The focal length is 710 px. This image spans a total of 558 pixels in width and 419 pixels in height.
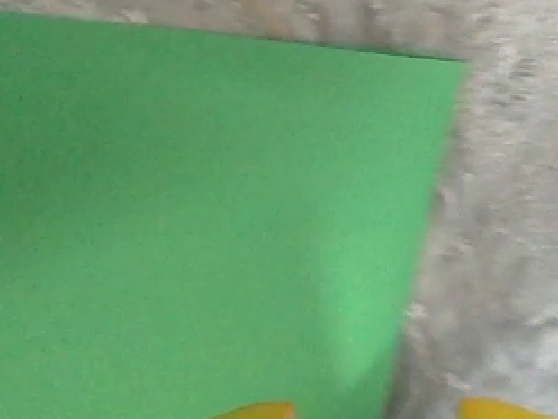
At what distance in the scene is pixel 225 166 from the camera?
0.13 m

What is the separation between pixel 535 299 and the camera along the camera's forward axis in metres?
0.21

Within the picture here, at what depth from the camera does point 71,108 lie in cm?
10.8

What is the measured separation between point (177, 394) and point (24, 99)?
0.214 feet

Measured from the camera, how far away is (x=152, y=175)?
0.392 feet

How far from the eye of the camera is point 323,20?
0.13m

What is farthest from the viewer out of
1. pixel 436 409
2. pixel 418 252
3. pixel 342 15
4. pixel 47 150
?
pixel 436 409

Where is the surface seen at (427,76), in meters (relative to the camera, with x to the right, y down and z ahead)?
(0.032, -0.029, 0.149)

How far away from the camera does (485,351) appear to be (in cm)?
20.3

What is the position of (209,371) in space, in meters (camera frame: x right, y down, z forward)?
(-0.013, 0.032, 0.143)

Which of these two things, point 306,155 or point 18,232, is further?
point 306,155

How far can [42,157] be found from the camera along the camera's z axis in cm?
10.8

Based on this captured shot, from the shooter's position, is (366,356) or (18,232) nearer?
(18,232)

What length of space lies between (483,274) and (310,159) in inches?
2.97

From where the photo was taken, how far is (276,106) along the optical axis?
12.9 centimetres

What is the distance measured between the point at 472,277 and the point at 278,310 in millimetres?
64

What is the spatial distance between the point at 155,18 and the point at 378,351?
0.10m

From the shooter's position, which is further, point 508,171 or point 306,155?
point 508,171

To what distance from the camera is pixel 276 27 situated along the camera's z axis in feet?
0.40

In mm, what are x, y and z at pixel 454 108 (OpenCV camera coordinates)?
(40, -23, 157)

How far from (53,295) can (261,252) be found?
1.55 inches

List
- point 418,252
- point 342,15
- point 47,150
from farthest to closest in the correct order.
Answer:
point 418,252 → point 342,15 → point 47,150

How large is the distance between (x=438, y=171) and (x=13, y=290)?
9.4 cm
